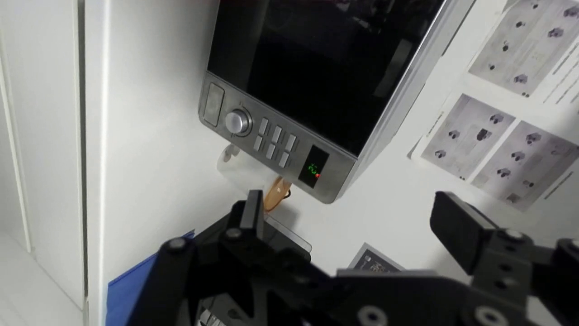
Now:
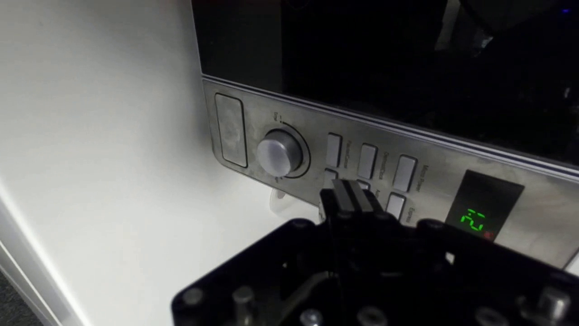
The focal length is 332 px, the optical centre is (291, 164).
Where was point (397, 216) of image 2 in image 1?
[284, 163]
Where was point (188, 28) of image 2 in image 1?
[206, 45]
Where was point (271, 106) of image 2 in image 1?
[239, 97]
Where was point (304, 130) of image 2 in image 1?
[252, 113]
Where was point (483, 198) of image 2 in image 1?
[317, 158]
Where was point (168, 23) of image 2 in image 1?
[198, 41]
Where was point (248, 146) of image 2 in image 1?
[221, 114]
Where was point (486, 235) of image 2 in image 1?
[316, 175]
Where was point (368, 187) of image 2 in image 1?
[275, 147]
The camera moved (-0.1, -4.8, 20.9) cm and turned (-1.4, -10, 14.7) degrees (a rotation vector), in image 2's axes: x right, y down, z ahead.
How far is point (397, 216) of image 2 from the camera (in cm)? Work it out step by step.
In image 1: (284, 163)
Lens distortion: small
Corrected for the turn = (284, 163) rotated by (1.4, 10, -14.7) degrees = (341, 149)
Shift in y = 149 - 216 = -67 px
Pixels from centre = 149 - 164 = -15 px
Depth = (focal length * move down - pixels from centre * move ahead) / shift = (332 * (-4.8) - (-15) * 20.9) / (-67) = (-1593.6 - (-313.5)) / (-67) = -1280.1 / (-67) = 19.1 cm
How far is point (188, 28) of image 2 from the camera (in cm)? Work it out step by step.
In image 1: (206, 45)
Lens distortion: small
Corrected for the turn = (206, 45) rotated by (1.4, 10, -14.7) degrees = (237, 58)
Shift in x = 237 - 188 = 49 px
Pixels from centre = 237 - 291 = -54 px
Depth = (focal length * move right - pixels from centre * move ahead) / shift = (332 * (-0.1) - (-54) * 20.9) / 49 = (-33.2 - (-1128.6)) / 49 = 1095.4 / 49 = 22.4 cm
